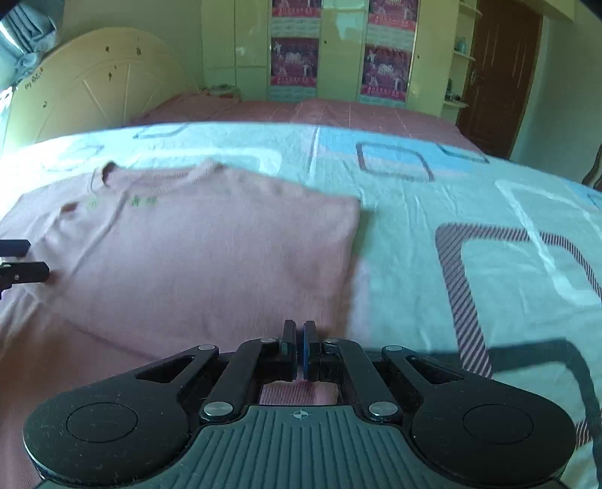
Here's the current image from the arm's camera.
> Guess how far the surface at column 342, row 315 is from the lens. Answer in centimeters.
Somewhere near 18.5 centimeters.
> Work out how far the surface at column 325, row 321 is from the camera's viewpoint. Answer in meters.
0.170 meters or so.
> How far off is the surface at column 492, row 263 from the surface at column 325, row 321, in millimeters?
I'd say 182 millimeters.
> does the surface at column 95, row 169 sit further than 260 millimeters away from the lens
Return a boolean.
true
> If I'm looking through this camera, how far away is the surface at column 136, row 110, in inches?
49.9 inches from the camera.
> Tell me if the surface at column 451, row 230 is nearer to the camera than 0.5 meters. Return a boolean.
true
